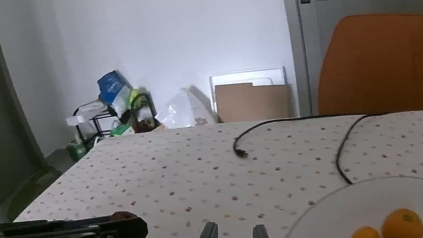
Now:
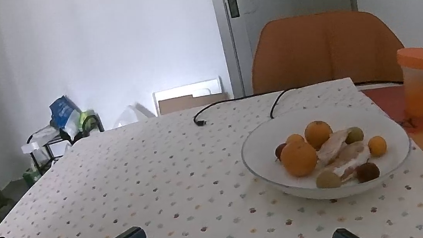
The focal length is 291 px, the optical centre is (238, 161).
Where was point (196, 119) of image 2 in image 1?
[237, 144]
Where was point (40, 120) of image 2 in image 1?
[89, 93]
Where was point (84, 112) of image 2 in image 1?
[135, 89]
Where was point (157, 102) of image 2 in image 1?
[214, 87]
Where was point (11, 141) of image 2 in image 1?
[58, 111]
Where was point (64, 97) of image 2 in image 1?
[115, 72]
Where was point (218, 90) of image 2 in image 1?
[281, 81]
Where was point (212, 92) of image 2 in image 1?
[274, 82]
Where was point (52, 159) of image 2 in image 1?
[98, 133]
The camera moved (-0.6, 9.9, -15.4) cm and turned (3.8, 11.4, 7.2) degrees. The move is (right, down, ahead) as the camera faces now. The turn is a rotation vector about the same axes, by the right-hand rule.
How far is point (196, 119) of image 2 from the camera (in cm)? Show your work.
In image 1: (237, 144)
Lens distortion: small
With the camera's turn undone = (237, 144) rotated by (-3.8, -11.4, -7.2) degrees = (178, 167)
Parallax in y = 167 - 119 = 48 px
Pixels from centre = 167 - 161 = 6 px
Depth = (focal length * move down - pixels from centre * move ahead) / parallax = (291 * 9.9 - 6 * (-15.4)) / 48 = (2880.9 - (-92.4)) / 48 = 2973.3 / 48 = 61.9 cm
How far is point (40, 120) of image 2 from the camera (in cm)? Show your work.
In image 1: (89, 93)
Lens distortion: too large to triangulate
Depth: about 199.2 cm
